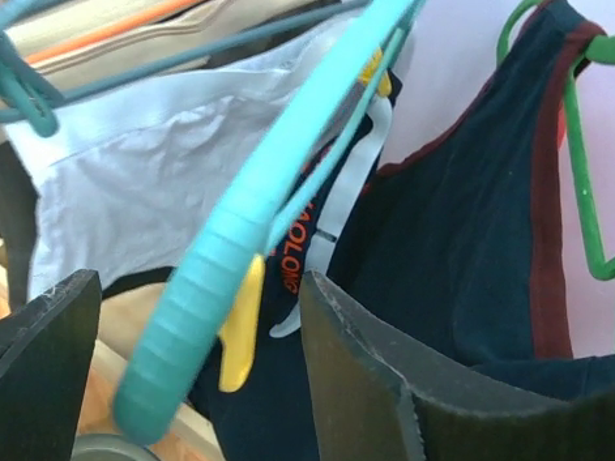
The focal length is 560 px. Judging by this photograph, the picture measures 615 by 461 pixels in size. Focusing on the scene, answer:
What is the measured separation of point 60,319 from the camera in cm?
10.3

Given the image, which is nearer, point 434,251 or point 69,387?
point 69,387

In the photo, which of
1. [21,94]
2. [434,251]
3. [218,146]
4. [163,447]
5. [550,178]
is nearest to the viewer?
[21,94]

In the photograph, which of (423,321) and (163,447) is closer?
(423,321)

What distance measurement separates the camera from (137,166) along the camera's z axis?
1.089ft

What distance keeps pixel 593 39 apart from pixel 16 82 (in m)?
0.307

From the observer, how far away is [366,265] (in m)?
0.563

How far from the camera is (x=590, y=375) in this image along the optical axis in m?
0.238

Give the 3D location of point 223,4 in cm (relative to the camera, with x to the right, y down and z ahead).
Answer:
(-5.9, -15.9, 38.4)

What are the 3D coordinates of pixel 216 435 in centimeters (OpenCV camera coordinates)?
(-8.5, 18.8, 51.4)

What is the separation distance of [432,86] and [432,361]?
54.1cm

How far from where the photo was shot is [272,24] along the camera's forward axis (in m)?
0.402

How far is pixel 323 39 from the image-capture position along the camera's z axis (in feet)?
1.344

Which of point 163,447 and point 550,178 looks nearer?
point 550,178

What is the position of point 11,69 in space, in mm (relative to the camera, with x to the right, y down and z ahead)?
(-138, -75, 243)

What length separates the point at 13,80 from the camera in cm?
24.6

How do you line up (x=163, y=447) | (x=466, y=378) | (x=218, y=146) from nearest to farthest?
(x=466, y=378) → (x=218, y=146) → (x=163, y=447)

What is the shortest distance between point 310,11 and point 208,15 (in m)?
0.090

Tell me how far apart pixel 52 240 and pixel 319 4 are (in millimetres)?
270

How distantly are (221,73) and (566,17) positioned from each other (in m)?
0.216

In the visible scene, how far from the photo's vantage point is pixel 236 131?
1.311 feet

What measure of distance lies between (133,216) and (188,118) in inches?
2.91

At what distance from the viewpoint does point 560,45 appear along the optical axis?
1.165 ft
